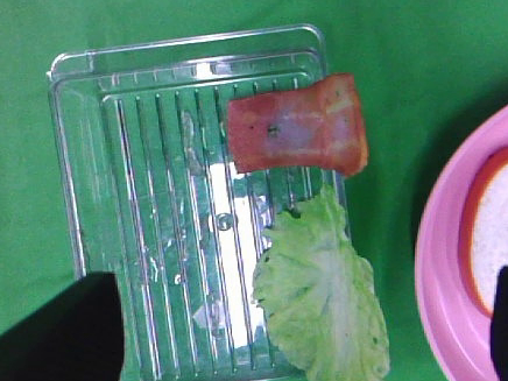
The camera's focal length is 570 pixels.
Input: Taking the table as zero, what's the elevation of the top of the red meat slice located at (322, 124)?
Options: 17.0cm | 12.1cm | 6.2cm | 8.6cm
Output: 8.6cm
